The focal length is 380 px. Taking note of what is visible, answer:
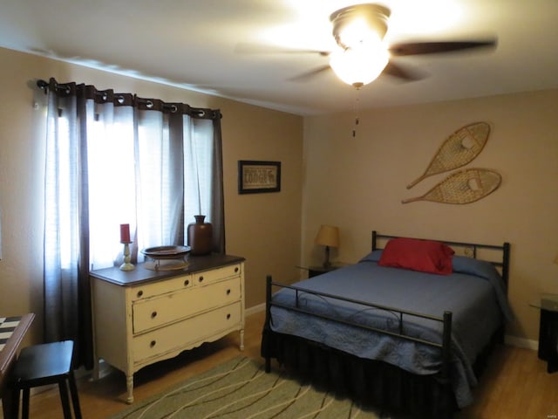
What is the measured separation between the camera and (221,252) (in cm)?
365

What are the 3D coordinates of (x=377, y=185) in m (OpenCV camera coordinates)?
(1.11, -0.27, 4.29)

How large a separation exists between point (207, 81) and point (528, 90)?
2814mm

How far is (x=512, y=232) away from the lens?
3.49m

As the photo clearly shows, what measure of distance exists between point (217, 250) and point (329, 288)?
3.99ft

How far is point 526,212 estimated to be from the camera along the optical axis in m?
3.42

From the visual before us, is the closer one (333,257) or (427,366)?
(427,366)

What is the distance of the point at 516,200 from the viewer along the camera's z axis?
3461 millimetres

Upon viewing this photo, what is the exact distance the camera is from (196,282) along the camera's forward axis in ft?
9.66

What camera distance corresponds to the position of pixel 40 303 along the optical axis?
2.63m

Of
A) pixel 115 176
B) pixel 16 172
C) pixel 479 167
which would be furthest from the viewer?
pixel 479 167

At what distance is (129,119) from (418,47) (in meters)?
2.13

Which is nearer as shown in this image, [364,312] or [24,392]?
[24,392]

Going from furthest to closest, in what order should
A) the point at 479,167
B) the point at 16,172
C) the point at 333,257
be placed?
the point at 333,257, the point at 479,167, the point at 16,172

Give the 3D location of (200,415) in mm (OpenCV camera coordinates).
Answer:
(-503, 1313, 2416)

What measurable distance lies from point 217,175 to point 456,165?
2.35 meters

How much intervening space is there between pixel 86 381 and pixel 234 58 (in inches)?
101

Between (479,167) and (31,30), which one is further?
(479,167)

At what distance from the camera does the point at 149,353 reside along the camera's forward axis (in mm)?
2662

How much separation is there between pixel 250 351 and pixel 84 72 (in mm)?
2611

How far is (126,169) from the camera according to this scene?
9.78 ft

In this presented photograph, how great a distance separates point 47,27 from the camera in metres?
2.06

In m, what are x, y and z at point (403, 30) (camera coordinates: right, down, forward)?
(0.66, -0.95, 2.01)
